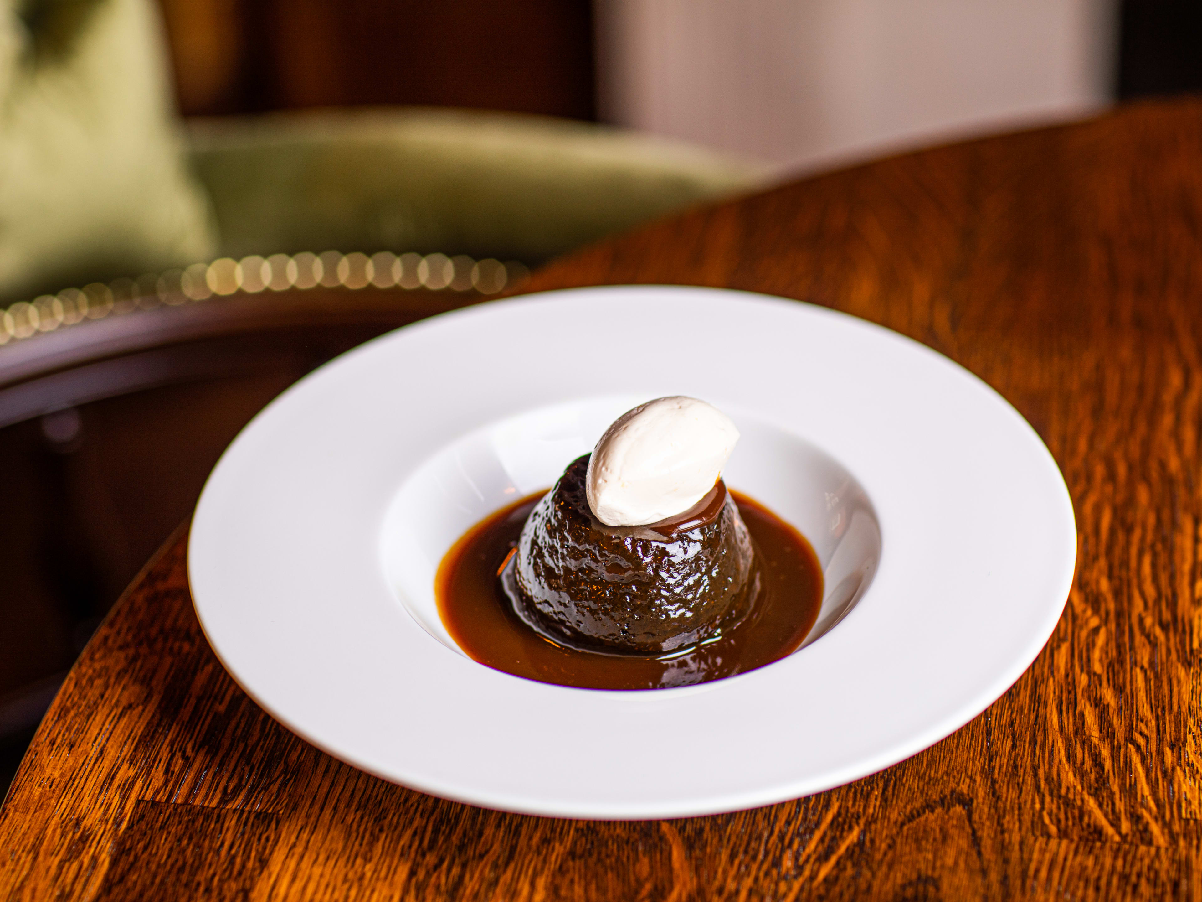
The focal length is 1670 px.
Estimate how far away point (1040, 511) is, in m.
0.496
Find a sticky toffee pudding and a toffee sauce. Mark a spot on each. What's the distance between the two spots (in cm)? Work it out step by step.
Sticky toffee pudding: at (630, 592), depth ≈ 49.4 cm
Toffee sauce: at (625, 671), depth ≈ 49.0 cm
Gap across the image ≈ 2.3 cm
Depth gap = 49.4 − 49.0 = 0.4 cm
Total distance = √(gap across the image² + depth gap²) = √(2.3² + 0.4²) = 2.3 cm
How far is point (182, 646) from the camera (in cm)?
50.6
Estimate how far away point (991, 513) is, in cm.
50.2
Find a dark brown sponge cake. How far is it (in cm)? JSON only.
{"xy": [630, 572], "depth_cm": 49.4}
